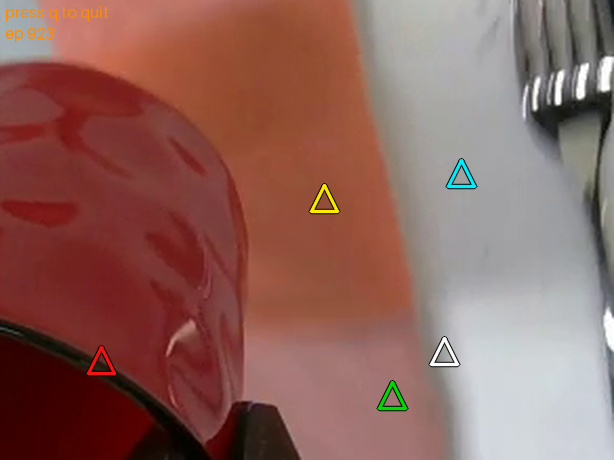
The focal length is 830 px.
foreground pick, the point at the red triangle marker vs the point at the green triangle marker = the point at the red triangle marker
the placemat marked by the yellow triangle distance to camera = 26.9 centimeters
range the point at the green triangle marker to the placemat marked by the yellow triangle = 7.6 centimeters
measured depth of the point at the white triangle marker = 28.3 centimeters
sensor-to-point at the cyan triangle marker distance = 26.8 centimeters
